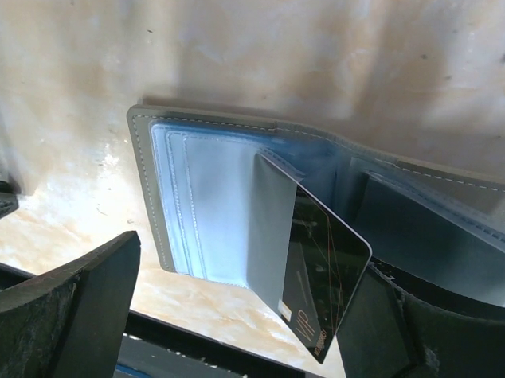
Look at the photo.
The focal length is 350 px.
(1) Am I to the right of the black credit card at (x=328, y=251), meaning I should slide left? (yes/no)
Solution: no
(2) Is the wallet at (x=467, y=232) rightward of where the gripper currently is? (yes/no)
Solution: yes
